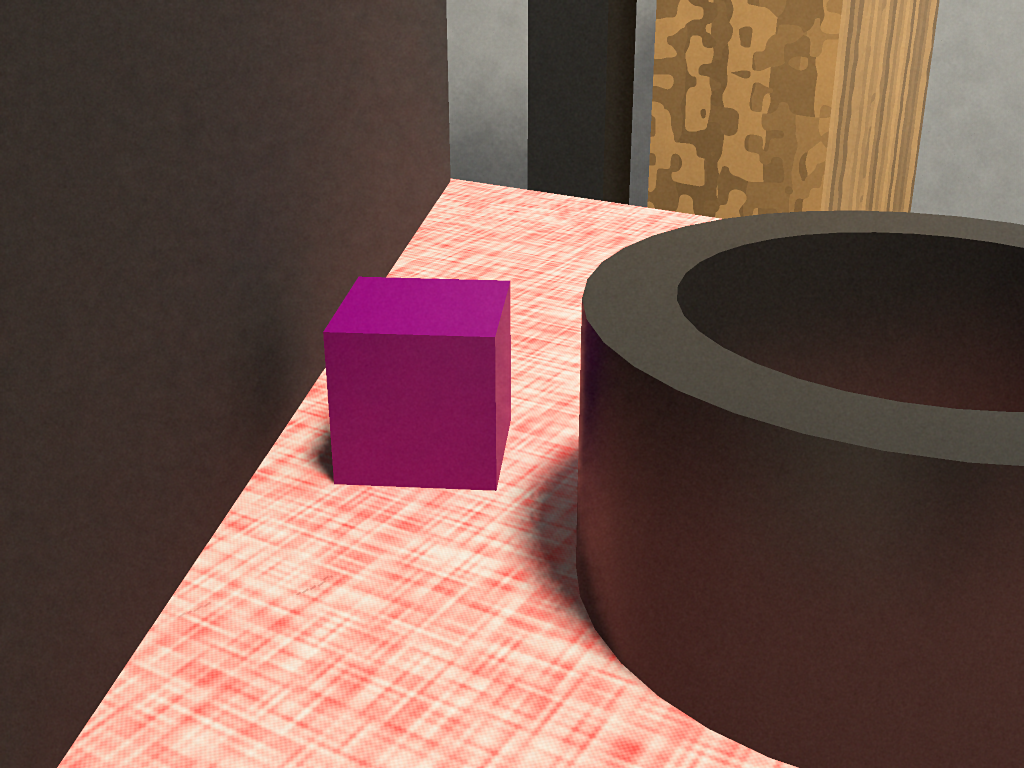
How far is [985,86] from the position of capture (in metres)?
3.019

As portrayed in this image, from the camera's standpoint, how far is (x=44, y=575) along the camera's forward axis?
150mm

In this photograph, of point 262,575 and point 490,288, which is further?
point 490,288

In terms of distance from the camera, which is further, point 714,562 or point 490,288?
point 490,288

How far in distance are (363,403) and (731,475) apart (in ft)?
0.300

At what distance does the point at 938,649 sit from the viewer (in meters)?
0.141

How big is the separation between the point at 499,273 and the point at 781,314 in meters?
0.138

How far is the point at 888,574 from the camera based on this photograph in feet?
0.458

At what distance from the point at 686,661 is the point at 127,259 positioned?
9.7 centimetres

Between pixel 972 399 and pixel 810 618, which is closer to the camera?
pixel 810 618

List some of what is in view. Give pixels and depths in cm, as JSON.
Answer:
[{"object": "cube", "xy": [420, 382], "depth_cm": 21.6}]

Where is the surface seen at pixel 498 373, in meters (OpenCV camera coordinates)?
(-0.003, -0.002, 0.220)

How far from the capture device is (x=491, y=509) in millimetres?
218

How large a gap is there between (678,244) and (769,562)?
7.5cm

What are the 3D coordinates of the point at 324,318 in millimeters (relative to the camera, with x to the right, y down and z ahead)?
(-44, -15, 276)

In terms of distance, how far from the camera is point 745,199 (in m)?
1.520

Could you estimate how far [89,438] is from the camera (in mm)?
161

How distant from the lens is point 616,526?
170 mm
